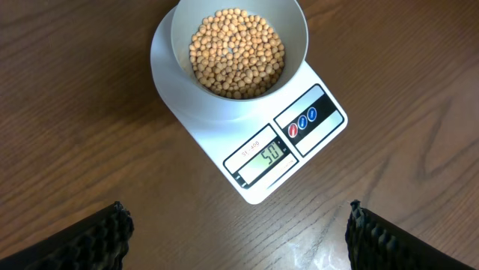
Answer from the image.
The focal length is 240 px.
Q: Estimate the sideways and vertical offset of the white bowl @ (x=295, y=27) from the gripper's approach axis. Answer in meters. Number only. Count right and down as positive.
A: 0.050, -0.064
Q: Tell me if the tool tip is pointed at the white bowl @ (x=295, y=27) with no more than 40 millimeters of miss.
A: No.
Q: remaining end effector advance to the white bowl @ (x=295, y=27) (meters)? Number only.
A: 0.175
